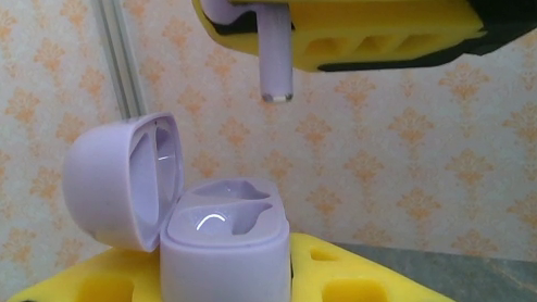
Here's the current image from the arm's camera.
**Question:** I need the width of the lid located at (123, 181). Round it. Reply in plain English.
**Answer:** My estimate is 2 cm.

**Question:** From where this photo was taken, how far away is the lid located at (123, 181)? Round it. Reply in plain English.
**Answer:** 6 cm or so.

